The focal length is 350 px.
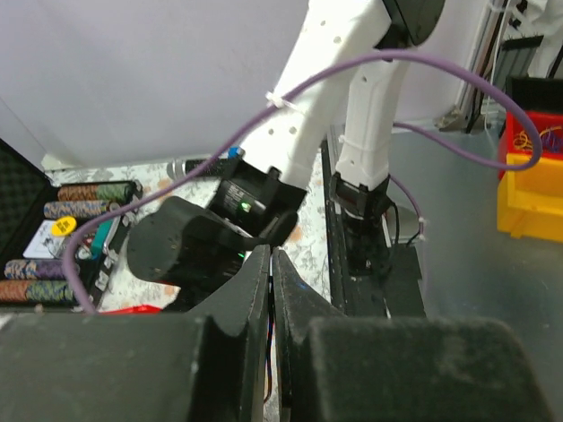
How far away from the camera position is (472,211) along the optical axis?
2.073ft

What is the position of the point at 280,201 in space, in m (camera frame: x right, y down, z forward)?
(-0.001, -0.009, 0.331)

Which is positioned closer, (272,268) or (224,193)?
(272,268)

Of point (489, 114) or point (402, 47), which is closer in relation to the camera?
point (402, 47)

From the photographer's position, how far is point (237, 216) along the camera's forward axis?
0.34 meters

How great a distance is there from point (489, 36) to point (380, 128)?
0.38m

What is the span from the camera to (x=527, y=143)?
66.5 centimetres

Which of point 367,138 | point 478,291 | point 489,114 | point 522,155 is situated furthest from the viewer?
point 489,114

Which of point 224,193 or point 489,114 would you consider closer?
point 224,193

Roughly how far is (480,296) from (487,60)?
0.44 metres

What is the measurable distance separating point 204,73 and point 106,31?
19.1 centimetres

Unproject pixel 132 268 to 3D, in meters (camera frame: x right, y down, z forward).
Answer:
(-0.119, 0.046, 0.276)

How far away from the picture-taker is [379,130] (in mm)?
448

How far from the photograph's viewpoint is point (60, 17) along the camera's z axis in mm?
628

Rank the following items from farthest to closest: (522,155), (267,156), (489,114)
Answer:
(489,114) → (522,155) → (267,156)

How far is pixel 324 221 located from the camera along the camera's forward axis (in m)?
0.66

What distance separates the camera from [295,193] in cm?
34.3

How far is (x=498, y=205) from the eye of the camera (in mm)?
629

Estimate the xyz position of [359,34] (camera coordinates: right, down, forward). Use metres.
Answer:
(0.067, -0.152, 0.304)

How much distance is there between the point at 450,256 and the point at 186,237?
475 mm

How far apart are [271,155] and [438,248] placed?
403mm

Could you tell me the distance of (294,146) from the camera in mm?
318

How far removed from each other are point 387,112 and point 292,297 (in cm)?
40.0
